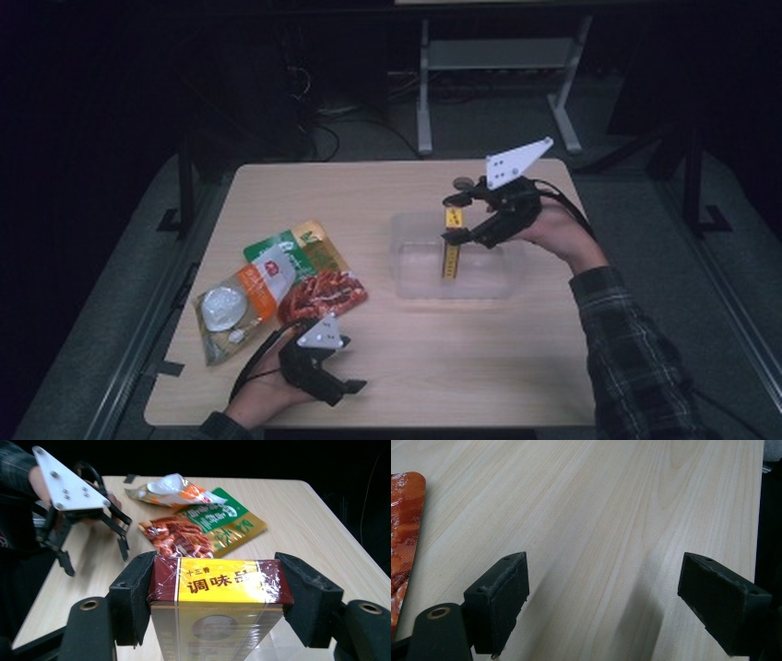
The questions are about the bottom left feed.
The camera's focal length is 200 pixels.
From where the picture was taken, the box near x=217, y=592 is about 7.6 centimeters away.
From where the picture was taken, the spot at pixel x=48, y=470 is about 23.3 centimeters away.
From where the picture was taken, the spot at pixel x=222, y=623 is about 8.6 centimeters away.
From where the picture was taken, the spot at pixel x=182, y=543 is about 37.9 centimeters away.
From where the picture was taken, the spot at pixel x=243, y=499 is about 51.4 centimeters away.
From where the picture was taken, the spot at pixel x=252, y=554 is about 38.7 centimeters away.
